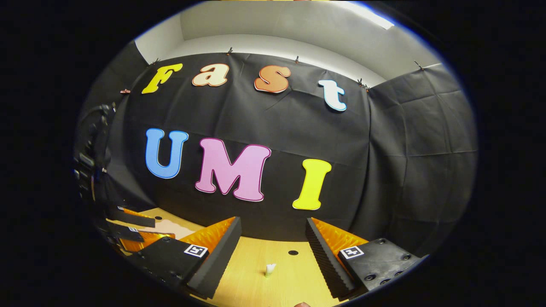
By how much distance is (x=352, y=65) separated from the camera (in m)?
0.903

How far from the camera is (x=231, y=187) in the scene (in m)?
0.636

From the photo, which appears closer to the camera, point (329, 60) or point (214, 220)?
point (214, 220)

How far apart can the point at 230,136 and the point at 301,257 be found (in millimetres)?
817

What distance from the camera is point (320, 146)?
27.89 inches

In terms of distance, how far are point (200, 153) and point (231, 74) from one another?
0.572 metres

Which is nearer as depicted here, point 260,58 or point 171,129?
point 171,129

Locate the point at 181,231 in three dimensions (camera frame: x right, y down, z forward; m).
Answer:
(-0.540, 0.495, 0.547)

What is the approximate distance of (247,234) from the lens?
683 mm

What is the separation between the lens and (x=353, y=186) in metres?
0.728

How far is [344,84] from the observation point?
81.8 centimetres

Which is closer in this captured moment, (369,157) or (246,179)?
(246,179)

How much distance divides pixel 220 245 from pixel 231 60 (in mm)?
1067

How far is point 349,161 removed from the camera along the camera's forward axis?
731mm

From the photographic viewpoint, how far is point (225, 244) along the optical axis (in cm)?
8.2

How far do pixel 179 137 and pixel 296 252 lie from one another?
0.957m

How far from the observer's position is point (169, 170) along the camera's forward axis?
1.884 ft

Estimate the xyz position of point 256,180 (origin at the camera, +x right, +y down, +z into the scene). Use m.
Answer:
(-0.084, 0.128, 0.646)

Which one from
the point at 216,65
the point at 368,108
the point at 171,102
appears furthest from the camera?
the point at 368,108

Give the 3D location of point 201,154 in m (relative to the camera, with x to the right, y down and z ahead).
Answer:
(-0.366, -0.018, 0.616)

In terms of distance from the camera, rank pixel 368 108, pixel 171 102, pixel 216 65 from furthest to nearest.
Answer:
pixel 368 108 → pixel 216 65 → pixel 171 102

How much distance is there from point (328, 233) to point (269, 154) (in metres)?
0.573

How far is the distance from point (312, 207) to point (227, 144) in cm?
58.3
